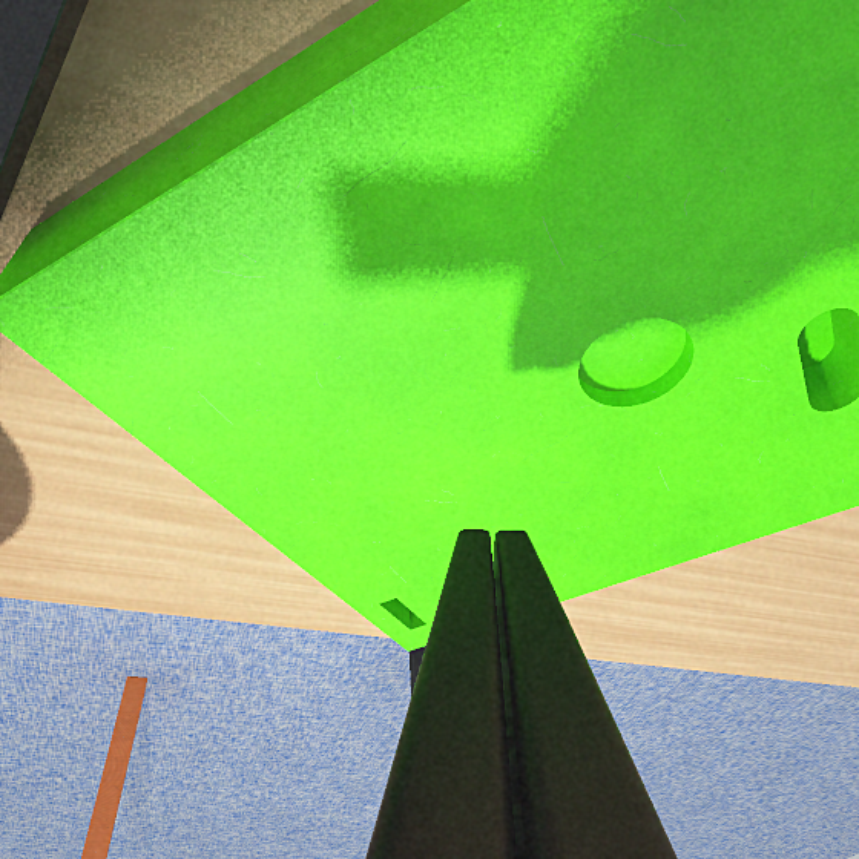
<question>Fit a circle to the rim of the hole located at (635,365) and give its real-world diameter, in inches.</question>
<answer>roughly 1.2 inches</answer>
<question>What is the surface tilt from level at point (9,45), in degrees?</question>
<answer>roughly 0 degrees</answer>
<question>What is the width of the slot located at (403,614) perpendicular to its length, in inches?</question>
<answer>roughly 0.3 inches</answer>
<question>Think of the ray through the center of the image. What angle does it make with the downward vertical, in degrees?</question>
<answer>roughly 45 degrees</answer>
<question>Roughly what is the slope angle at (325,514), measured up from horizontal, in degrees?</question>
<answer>roughly 0 degrees</answer>
